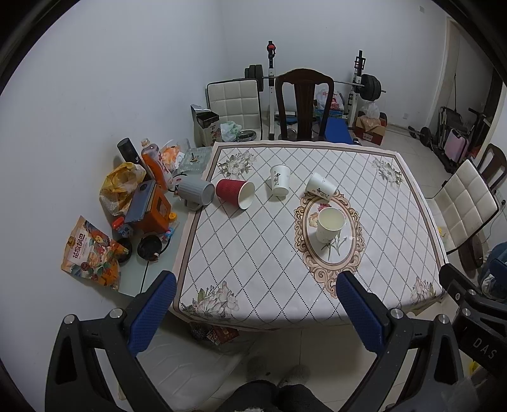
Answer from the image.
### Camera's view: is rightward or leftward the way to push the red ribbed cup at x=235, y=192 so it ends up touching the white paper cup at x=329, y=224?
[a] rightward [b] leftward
a

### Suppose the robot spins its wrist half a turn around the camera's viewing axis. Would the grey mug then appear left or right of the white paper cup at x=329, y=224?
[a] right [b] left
a

